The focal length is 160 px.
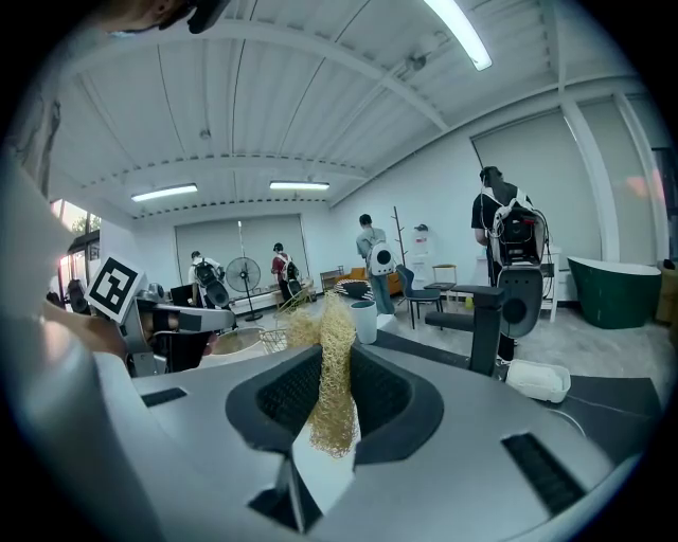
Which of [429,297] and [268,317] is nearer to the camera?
[429,297]

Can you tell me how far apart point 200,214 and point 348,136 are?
3.719 metres

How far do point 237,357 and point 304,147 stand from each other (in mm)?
2898

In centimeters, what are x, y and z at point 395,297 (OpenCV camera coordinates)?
(112.6, 61.6, 300.3)

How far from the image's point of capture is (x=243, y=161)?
6.591 feet

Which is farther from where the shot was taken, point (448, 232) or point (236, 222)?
point (236, 222)

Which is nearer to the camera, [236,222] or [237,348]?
[237,348]

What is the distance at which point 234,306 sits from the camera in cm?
340.3

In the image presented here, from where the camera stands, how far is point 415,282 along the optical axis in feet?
8.413

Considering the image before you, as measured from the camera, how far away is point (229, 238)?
355.0cm

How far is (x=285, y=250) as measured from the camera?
430.1cm

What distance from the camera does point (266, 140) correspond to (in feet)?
5.969

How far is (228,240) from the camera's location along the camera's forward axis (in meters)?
3.537

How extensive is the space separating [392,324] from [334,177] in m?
3.275

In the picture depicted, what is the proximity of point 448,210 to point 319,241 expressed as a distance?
134.57 inches

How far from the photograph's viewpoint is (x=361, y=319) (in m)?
0.454

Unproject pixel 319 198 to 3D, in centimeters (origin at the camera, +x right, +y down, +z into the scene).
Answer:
(-55.8, -203.1, 453.5)

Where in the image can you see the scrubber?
(328,319)
